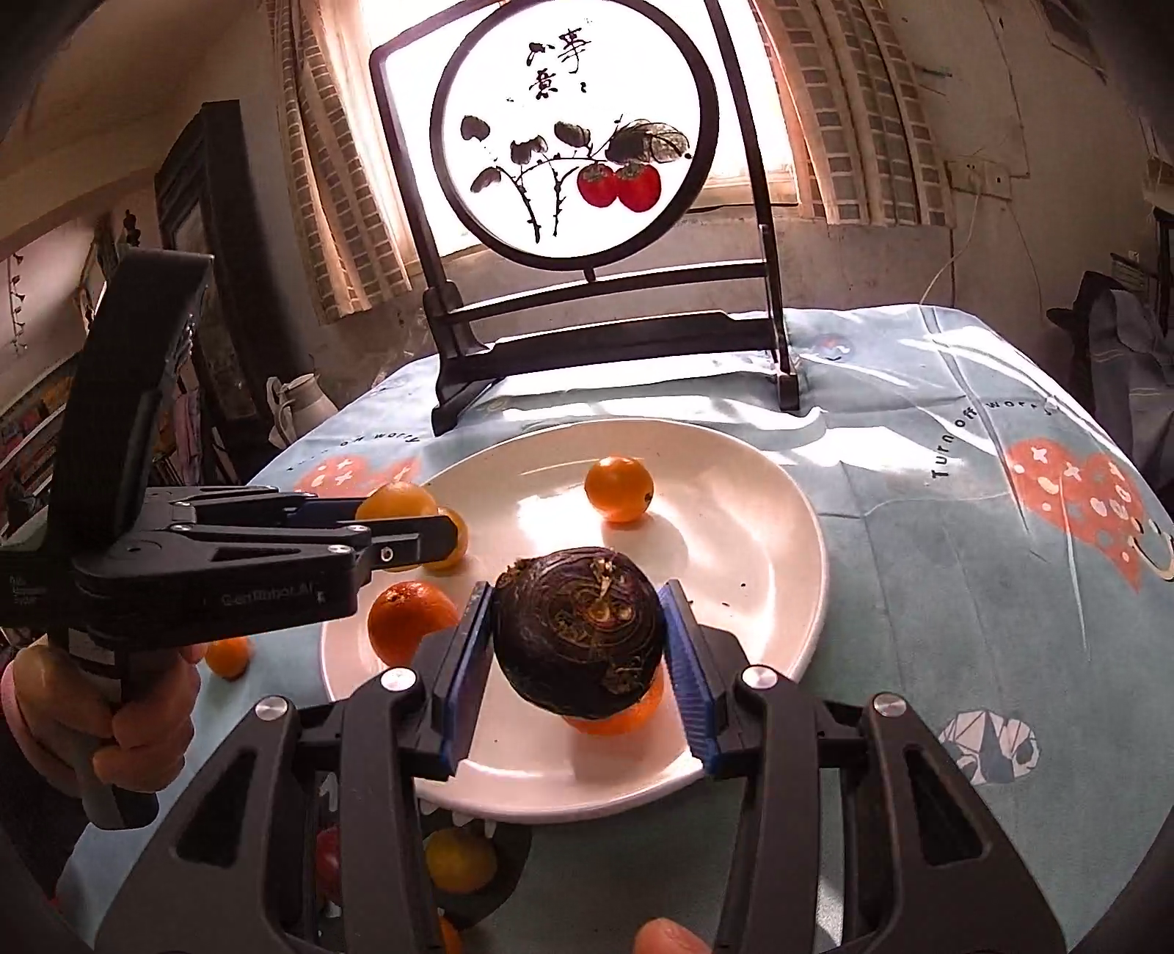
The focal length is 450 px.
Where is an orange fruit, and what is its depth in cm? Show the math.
Pixel: (617, 485)
Edge pixels: (595, 463), (644, 511)
Size in the image = sqrt((644 - 595)^2 + (511 - 463)^2) = 69 px
Physical size ≈ 3.9 cm
Depth = focal length * physical size / size in the image = 450 * 3.9 / 69 = 25.4 cm
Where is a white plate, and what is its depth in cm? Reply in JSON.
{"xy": [727, 525], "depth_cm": 23.7}
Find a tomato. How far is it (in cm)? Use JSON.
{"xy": [596, 180], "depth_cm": 33.7}
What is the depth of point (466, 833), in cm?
12.2
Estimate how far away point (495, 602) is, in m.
0.112
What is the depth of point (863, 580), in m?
0.180
